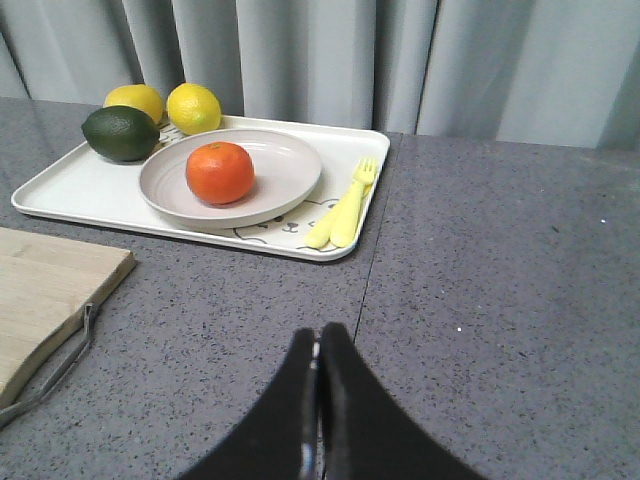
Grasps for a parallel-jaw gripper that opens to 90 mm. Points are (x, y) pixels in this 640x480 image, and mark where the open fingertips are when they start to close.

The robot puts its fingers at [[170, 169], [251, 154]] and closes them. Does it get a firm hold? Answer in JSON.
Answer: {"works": false, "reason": "slips"}

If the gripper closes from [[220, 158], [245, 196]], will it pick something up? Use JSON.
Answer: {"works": true}

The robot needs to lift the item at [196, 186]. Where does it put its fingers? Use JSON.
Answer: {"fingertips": [[182, 177], [260, 174]]}

